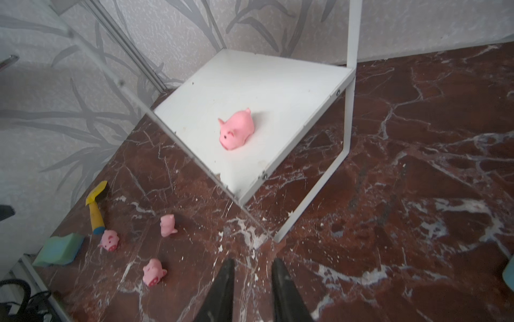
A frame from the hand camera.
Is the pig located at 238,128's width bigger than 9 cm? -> Nope
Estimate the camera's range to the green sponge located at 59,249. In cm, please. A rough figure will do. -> 46 cm
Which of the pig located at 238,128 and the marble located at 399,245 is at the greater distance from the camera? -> The marble
